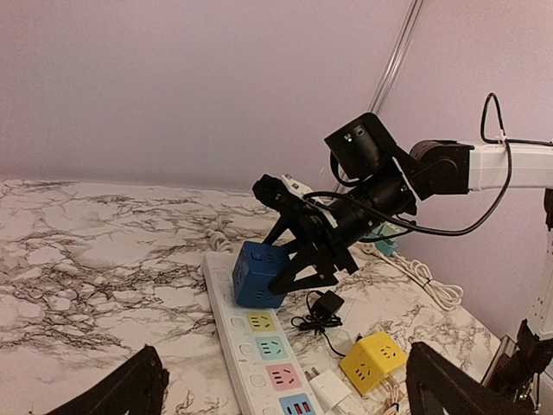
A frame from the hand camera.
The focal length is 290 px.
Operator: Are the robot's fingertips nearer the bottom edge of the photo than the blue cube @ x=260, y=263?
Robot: Yep.
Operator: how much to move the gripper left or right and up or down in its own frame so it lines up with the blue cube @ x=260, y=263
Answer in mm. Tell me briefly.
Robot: You'd move 27 millimeters left and 108 millimeters down.
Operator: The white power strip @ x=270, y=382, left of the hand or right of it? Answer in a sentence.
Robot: In the photo, the white power strip @ x=270, y=382 is found to the left of the gripper.
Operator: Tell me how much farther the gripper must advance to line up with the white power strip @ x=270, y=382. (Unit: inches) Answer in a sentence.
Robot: In the pointing direction, the distance still to close between the jaws and the white power strip @ x=270, y=382 is 4.4 inches.
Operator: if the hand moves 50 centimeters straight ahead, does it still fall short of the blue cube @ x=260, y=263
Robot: Nope.
